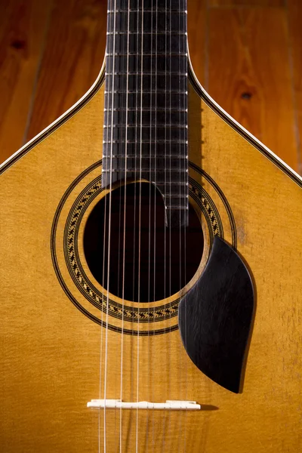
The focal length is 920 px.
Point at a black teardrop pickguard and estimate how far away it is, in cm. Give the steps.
Position in the image: (219, 316)
Edges: (216, 381), (222, 241)
Size in the image = √((222 - 216)² + (381 - 241)²) = 140 px
True size ≈ 9.3 cm
Depth = focal length · true size / size in the image = 920 · 9.3 / 140 = 61.1 cm
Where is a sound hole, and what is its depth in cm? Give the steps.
Position in the image: (144, 249)
Edges: (94, 208), (188, 281)
Size in the image = √((188 - 94)² + (281 - 208)²) = 119 px
True size ≈ 9.3 cm
Depth = focal length · true size / size in the image = 920 · 9.3 / 119 = 71.9 cm
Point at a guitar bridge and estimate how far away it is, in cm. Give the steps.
Position in the image: (144, 405)
Edges: (87, 404), (200, 407)
Size in the image = √((200 - 87)² + (407 - 404)²) = 113 px
True size ≈ 7.4 cm
Depth = focal length · true size / size in the image = 920 · 7.4 / 113 = 60.2 cm
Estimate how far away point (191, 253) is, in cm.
72.8
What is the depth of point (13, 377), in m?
0.612
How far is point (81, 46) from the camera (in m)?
0.948
